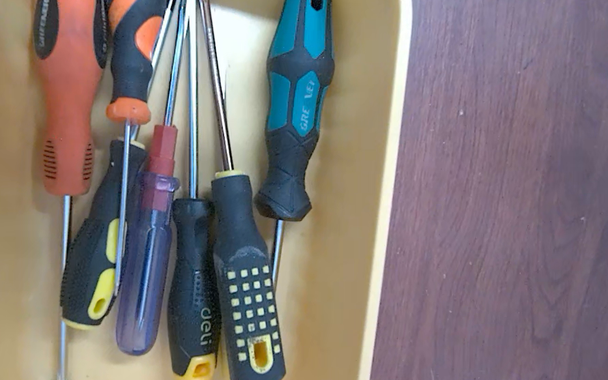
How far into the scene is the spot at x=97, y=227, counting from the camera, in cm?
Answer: around 19.3 cm
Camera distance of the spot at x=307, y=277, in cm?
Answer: around 24.5 cm
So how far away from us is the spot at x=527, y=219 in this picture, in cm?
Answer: around 31.0 cm
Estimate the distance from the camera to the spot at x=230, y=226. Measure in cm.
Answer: around 20.5 cm
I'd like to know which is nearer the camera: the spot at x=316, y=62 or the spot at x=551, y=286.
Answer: the spot at x=316, y=62
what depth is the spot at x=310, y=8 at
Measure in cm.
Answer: around 21.5 cm
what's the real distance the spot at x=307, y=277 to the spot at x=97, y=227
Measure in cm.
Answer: around 11.0 cm
